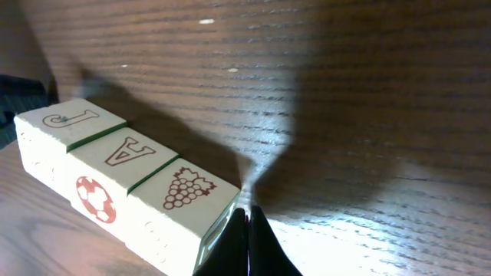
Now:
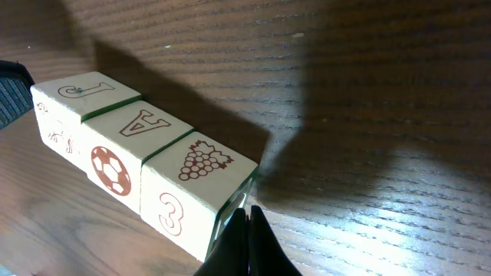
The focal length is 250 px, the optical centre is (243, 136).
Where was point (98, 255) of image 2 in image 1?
[53, 256]
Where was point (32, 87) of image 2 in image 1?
moved
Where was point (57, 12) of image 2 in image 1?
[22, 23]
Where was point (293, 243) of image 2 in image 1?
hidden
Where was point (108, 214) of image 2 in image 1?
[65, 216]
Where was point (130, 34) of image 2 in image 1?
[92, 55]
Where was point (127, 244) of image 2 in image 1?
[83, 246]
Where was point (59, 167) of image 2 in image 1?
[16, 167]
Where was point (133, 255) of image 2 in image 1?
[88, 257]
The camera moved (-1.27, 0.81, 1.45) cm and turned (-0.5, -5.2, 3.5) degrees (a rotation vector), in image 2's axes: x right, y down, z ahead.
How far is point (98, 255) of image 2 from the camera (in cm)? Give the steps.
In image 1: (53, 256)
Lens distortion: small
Without the rotation = (53, 256) rotated by (0.5, 5.2, -3.5) degrees = (94, 256)
Shift in x = 94 - 98 = -4 px, too small to triangulate
Estimated depth ≈ 22.2 cm
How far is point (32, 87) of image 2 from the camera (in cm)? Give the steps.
In image 1: it moved, so can't triangulate
Estimated depth ≈ 9.7 cm
